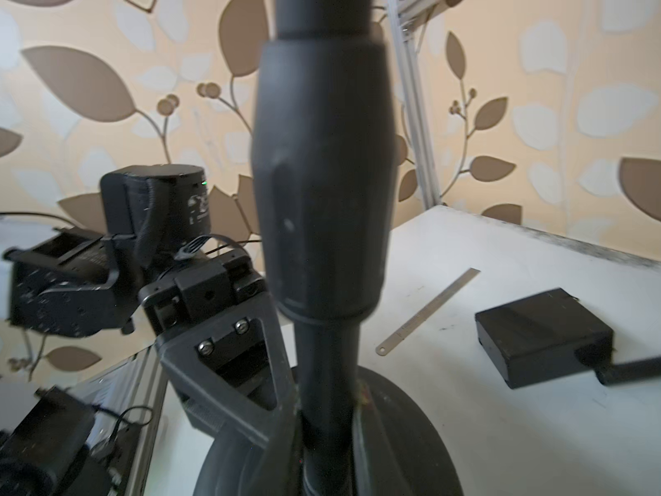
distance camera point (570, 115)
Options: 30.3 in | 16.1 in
16.1 in
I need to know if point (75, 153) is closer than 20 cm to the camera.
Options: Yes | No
No
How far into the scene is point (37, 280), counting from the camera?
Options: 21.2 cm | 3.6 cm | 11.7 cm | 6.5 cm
21.2 cm
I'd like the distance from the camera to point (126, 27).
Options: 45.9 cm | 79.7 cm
45.9 cm
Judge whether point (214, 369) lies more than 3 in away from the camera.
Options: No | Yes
Yes
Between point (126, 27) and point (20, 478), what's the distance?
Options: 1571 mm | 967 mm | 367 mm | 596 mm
596 mm
